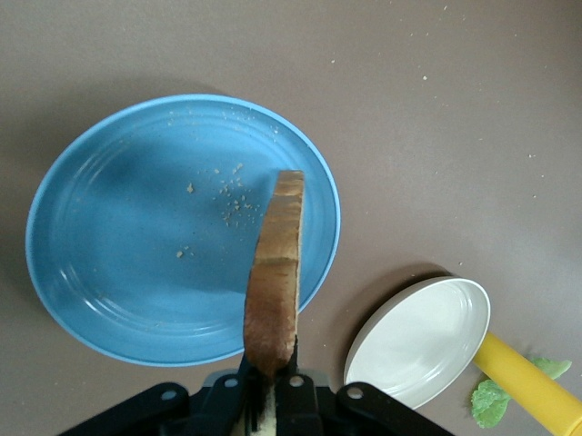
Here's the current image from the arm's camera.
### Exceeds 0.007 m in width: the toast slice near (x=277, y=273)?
Yes.

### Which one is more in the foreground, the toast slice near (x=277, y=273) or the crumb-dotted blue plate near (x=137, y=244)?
The toast slice.

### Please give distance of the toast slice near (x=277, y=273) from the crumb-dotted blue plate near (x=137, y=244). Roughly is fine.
Approx. 15 cm.

